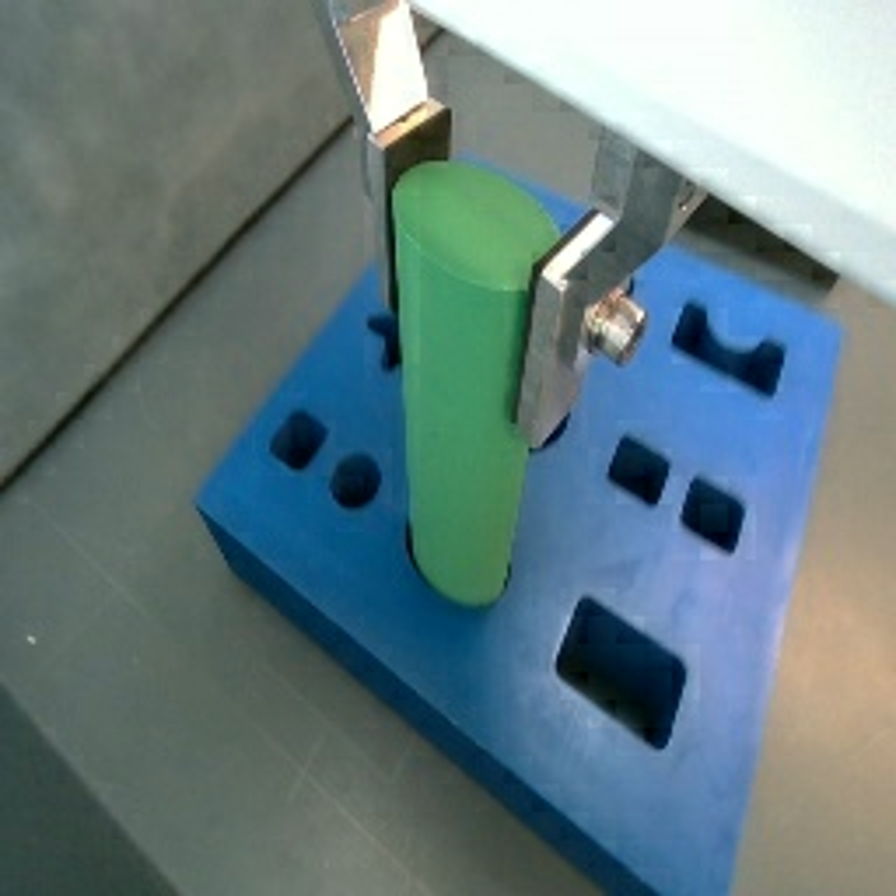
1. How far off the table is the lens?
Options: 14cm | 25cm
25cm
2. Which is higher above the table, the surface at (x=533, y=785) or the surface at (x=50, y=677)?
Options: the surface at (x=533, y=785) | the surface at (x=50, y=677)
the surface at (x=533, y=785)
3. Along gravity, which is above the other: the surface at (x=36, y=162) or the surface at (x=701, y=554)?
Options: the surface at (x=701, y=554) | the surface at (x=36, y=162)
the surface at (x=36, y=162)
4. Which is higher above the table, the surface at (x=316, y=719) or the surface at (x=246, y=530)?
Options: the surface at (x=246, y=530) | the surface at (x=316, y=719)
the surface at (x=246, y=530)
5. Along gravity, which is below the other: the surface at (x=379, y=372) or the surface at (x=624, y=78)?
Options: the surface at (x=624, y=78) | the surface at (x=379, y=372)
the surface at (x=379, y=372)
